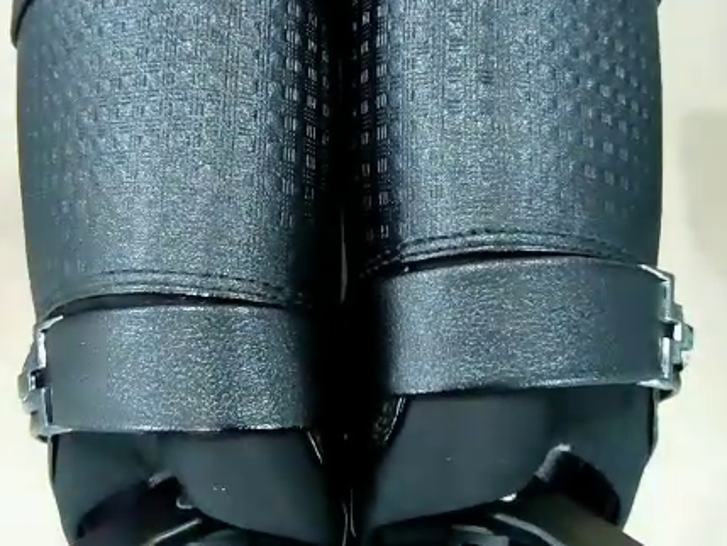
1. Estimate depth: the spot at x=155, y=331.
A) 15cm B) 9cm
B) 9cm
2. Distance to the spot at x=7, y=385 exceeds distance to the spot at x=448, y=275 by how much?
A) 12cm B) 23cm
B) 23cm
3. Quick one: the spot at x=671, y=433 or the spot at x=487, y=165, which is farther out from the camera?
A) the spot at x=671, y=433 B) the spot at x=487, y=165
A) the spot at x=671, y=433
